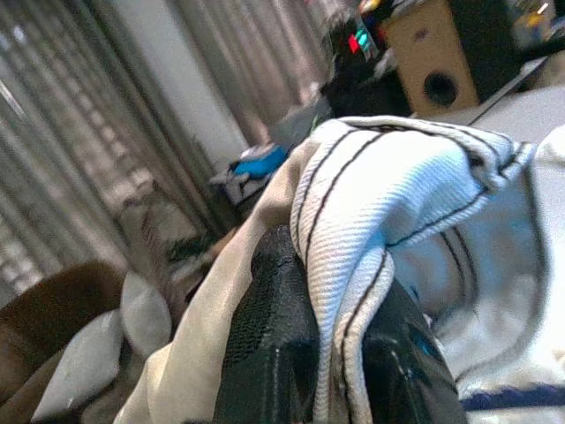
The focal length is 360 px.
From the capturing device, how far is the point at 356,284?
6.2cm

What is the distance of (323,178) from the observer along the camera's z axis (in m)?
0.072

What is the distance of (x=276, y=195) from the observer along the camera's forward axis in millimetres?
104

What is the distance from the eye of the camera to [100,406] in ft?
3.109

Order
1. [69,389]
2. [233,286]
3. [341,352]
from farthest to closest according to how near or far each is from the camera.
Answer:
1. [69,389]
2. [233,286]
3. [341,352]

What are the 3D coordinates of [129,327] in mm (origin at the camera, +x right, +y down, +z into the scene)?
(-455, 335, 1048)

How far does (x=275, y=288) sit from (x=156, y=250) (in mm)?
1127

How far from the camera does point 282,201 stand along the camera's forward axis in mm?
99

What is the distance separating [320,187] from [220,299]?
0.055m

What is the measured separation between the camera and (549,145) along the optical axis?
556 mm

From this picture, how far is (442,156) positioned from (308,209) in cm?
2.8

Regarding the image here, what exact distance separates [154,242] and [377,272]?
1130 millimetres

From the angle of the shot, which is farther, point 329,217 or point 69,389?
point 69,389

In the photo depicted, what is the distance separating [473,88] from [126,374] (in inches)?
47.89

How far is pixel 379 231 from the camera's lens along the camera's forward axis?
0.065 m

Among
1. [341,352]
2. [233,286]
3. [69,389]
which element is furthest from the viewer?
[69,389]

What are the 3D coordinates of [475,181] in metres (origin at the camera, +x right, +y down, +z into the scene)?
(0.039, -0.007, 0.071)

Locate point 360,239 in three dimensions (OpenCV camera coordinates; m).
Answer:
(0.013, 0.005, 0.061)

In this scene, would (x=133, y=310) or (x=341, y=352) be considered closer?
(x=341, y=352)

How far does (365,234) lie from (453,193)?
2.2 cm

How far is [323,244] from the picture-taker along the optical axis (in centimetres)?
6.4

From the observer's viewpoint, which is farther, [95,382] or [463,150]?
[95,382]

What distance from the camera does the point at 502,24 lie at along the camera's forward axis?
916 mm
